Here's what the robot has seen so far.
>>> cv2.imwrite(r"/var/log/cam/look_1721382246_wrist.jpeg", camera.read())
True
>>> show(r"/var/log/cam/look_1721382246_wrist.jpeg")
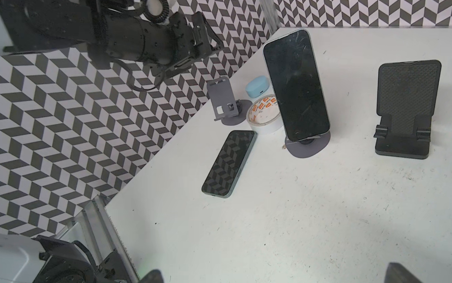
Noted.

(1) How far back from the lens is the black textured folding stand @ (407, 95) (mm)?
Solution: Approx. 261 mm
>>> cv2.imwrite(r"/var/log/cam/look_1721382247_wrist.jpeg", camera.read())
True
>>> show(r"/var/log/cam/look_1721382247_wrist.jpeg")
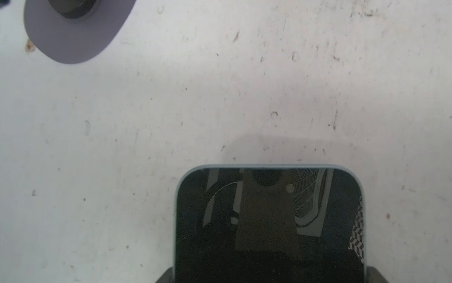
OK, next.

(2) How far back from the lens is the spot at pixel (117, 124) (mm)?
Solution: Approx. 147 mm
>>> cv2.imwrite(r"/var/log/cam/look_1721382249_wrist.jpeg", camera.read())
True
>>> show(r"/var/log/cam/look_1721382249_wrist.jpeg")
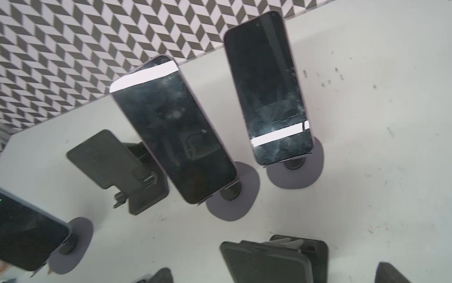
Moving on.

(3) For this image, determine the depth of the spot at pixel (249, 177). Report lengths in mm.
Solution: Approx. 329 mm
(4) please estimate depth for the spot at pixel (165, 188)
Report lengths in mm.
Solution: Approx. 383 mm
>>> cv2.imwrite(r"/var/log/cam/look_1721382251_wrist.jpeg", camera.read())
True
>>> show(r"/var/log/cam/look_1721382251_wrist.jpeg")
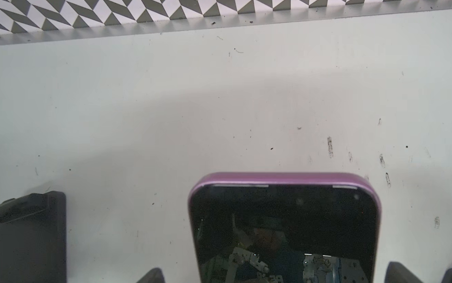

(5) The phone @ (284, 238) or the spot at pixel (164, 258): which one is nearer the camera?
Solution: The phone @ (284, 238)
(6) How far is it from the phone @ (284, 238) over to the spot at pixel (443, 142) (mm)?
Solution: Approx. 230 mm
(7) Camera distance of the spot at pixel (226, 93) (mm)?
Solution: Approx. 274 mm
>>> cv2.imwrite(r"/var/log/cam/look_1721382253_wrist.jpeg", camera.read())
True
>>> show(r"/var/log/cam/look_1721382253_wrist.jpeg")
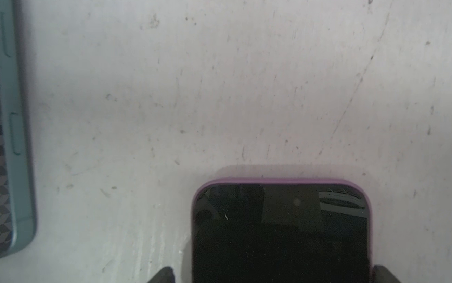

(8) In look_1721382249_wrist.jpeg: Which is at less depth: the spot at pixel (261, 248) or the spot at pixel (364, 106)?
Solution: The spot at pixel (261, 248)
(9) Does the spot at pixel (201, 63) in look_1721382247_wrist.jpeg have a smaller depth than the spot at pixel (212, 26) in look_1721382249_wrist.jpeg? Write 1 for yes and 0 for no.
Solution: 1
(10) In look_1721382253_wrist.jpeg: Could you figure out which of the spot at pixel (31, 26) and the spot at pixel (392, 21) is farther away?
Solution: The spot at pixel (31, 26)
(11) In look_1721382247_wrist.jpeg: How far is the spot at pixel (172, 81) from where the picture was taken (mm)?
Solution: Approx. 138 mm
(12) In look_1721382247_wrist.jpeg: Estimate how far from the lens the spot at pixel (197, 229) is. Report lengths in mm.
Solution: Approx. 92 mm
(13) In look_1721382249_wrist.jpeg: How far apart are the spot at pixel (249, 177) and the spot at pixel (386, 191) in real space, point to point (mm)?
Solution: Approx. 175 mm
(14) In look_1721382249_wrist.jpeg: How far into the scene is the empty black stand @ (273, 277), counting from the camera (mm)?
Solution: Approx. 161 mm
